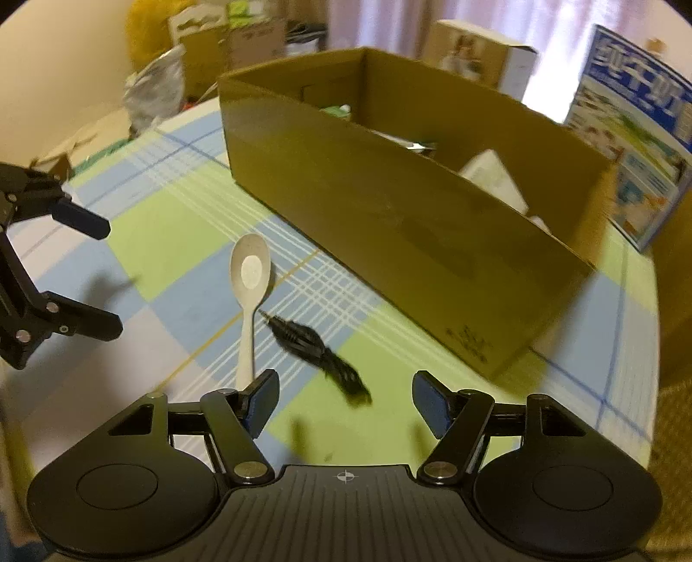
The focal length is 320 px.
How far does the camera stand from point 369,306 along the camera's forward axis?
25.3 centimetres

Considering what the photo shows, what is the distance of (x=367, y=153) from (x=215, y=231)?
180 millimetres

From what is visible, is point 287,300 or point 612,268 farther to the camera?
point 612,268

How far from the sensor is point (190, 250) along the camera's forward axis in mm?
272

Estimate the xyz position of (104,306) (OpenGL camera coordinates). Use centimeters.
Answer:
(-21.2, -0.7, -22.8)

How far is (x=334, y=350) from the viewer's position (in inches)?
8.97

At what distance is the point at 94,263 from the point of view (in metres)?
0.254

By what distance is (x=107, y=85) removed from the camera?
1014 mm

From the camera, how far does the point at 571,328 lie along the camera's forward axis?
25.1cm

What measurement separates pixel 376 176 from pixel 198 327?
0.167 metres

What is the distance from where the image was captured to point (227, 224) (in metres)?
0.296

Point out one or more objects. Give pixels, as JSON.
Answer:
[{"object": "coiled black cable", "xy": [318, 350]}]

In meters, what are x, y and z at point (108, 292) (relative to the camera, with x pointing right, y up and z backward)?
(-0.215, 0.006, -0.237)

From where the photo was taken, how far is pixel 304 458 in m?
0.182

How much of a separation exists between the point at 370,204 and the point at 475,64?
1.137 feet

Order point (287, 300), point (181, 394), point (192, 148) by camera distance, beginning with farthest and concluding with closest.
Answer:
point (192, 148), point (287, 300), point (181, 394)

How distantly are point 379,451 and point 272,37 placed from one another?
1.449 metres

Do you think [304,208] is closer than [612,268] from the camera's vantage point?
Yes
